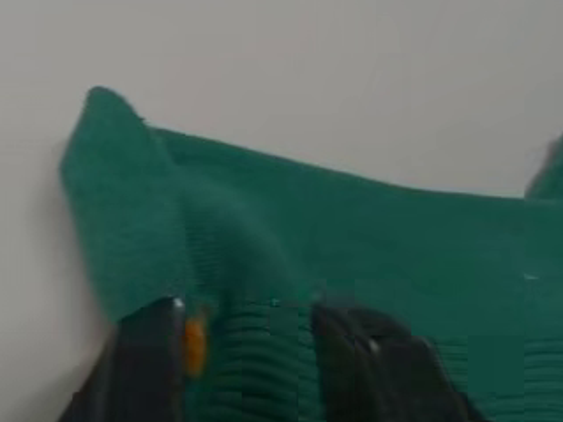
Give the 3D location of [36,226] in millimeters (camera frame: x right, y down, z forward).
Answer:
(-45, 3, 124)

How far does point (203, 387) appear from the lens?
10.0 cm

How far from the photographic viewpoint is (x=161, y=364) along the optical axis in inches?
2.89

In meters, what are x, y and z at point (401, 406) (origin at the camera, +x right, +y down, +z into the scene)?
(0.012, 0.020, 0.070)

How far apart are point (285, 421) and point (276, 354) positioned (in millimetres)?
11

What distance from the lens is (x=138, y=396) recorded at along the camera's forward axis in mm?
68

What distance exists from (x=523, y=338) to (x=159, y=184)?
76 mm

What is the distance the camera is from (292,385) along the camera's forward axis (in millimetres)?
102

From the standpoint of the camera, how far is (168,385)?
70mm

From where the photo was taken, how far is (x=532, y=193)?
0.656 feet

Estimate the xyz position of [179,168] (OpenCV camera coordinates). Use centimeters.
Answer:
(-1.8, -0.7, 12.3)

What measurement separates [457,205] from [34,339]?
0.315 feet

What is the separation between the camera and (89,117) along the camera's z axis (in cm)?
12.1

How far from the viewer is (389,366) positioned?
7.6 cm

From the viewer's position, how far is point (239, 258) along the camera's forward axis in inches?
4.47

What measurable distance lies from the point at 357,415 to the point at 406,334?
1.2 cm

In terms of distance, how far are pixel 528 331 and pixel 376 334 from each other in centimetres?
7.2
